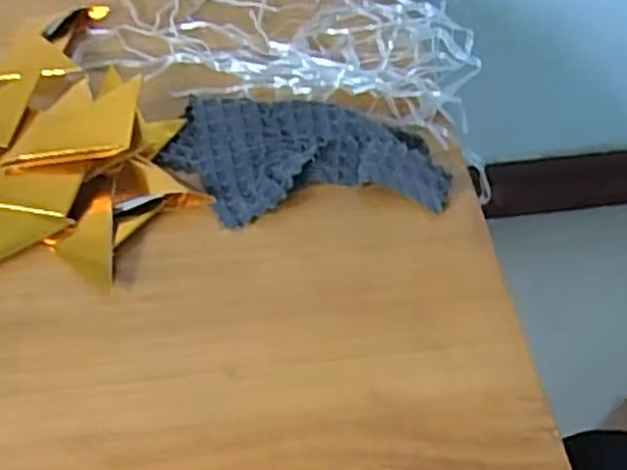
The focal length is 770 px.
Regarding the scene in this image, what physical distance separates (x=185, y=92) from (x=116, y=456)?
0.987ft

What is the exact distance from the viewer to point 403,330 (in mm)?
477

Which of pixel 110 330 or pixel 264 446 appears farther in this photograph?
pixel 110 330

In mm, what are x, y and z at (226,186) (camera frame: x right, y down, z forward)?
(-62, -35, 548)

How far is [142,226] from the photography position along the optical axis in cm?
52.9

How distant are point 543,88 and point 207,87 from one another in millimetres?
545

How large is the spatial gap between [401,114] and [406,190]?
9.0cm

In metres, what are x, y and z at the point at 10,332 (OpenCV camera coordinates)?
(-0.189, 0.061, 0.476)

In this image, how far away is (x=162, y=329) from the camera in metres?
0.479

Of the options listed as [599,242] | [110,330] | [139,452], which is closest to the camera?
[139,452]

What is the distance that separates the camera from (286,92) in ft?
2.021

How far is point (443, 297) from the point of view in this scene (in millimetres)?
493

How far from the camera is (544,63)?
3.196ft

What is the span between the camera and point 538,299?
3.789 feet

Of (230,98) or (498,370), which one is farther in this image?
(230,98)

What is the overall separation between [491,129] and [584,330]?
13.23 inches

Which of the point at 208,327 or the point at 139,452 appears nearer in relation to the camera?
the point at 139,452

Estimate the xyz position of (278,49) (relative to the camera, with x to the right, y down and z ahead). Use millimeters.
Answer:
(-29, -154, 634)

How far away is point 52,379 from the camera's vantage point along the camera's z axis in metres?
0.457

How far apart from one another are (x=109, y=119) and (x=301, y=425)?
255 millimetres

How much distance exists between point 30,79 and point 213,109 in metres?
0.136

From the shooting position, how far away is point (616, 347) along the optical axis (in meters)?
1.103

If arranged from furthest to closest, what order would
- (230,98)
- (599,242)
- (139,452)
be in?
1. (599,242)
2. (230,98)
3. (139,452)
